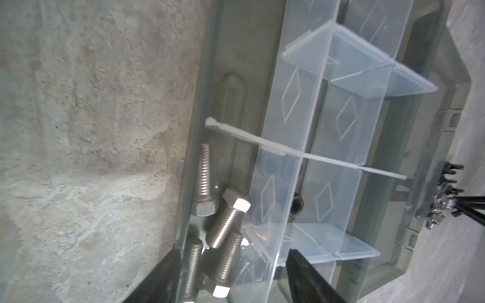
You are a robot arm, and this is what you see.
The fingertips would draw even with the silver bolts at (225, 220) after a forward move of 4 cm.
